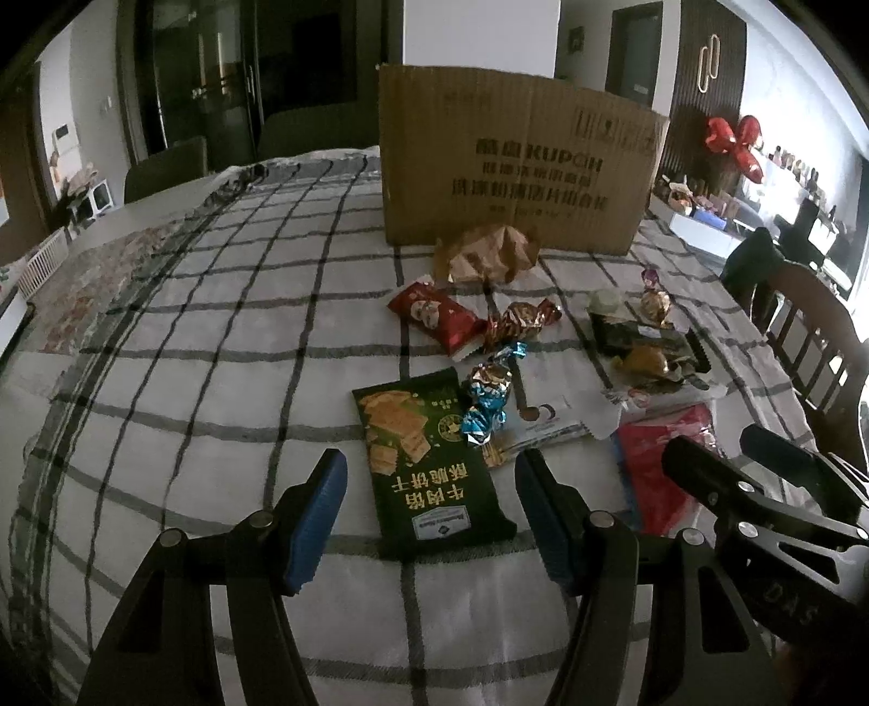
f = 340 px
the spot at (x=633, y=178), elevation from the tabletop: 8.1 centimetres
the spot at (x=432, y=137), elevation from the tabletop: 9.2 centimetres
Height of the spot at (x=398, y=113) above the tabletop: 11.0 centimetres
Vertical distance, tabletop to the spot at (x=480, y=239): 2.9 centimetres
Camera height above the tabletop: 13.0 centimetres
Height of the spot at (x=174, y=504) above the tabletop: 0.0 centimetres
